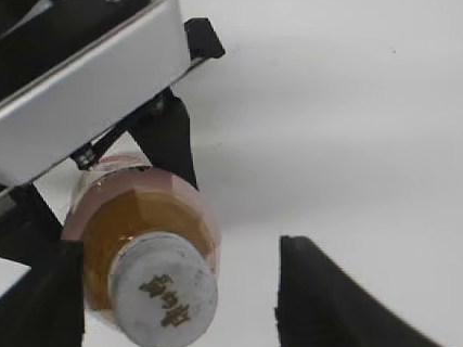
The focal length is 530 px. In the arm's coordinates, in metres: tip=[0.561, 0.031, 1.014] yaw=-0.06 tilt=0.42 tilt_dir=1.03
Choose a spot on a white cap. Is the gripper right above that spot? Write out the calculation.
White cap: at (164, 293)
Going straight down, the gripper lands at: (183, 277)
Error right in the picture ≈ -0.004 m
Error up in the picture ≈ -0.003 m
Picture right, in the arm's axes = (cos(yaw), sin(yaw)) = (cos(-0.06), sin(-0.06)) = (0.998, -0.060)
Picture up, in the arm's axes = (-sin(yaw), cos(yaw)) = (0.060, 0.998)
Move = error right × picture right + error up × picture up = -0.004 × (0.998, -0.060) + (-0.003) × (0.060, 0.998) = (-0.004, -0.003) m
New position = tip + move = (0.561, 0.031) + (-0.004, -0.003) = (0.557, 0.028) m
Distance to move = √((-0.004)² + (-0.003)²) = 0.005 m
Lined up (within 0.02 m)? 0.005 < 0.02, so yes
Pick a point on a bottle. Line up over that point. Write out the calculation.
Bottle: at (116, 220)
Going straight down, the gripper lands at: (183, 277)
Error right in the picture ≈ -0.012 m
Error up in the picture ≈ 0.008 m
Picture right, in the arm's axes = (cos(yaw), sin(yaw)) = (cos(-0.06), sin(-0.06)) = (0.998, -0.060)
Picture up, in the arm's axes = (-sin(yaw), cos(yaw)) = (0.060, 0.998)
Move = error right × picture right + error up × picture up = -0.012 × (0.998, -0.060) + 0.008 × (0.060, 0.998) = (-0.011, 0.009) m
New position = tip + move = (0.561, 0.031) + (-0.011, 0.009) = (0.550, 0.040) m
Distance to move = √((-0.011)² + 0.009²) = 0.014 m
Lined up before the move (within 0.02 m)? 0.014 < 0.02, so yes
